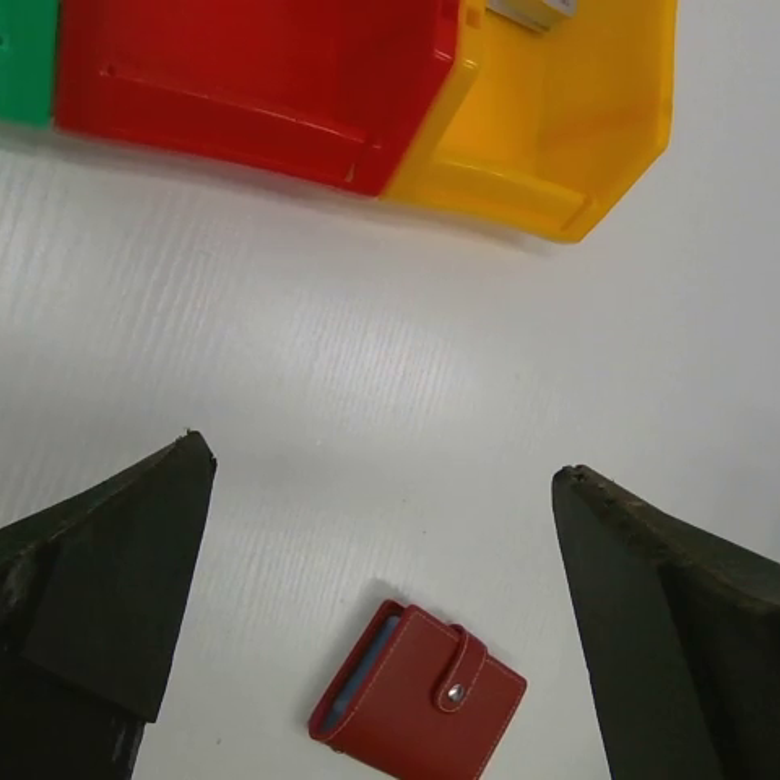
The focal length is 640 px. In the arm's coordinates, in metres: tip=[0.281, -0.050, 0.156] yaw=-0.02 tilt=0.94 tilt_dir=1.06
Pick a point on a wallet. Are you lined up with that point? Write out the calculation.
Wallet: at (418, 706)
Where the gripper would land if it went straight down: (209, 420)
Offset right in the picture ≈ 0.094 m
Offset up in the picture ≈ -0.147 m
Picture right, in the arm's axes = (cos(yaw), sin(yaw)) = (cos(-0.02), sin(-0.02)) = (1.000, -0.020)
Picture up, in the arm's axes = (-sin(yaw), cos(yaw)) = (0.020, 1.000)
Move = offset right × picture right + offset up × picture up = 0.094 × (1.000, -0.020) + (-0.147) × (0.020, 1.000) = (0.091, -0.149) m
Target = tip + move = (0.281, -0.050) + (0.091, -0.149) = (0.372, -0.199) m
Distance to move = √(0.091² + (-0.149)²) = 0.175 m
Lined up (within 0.02 m)? 0.175 ≥ 0.02, so no
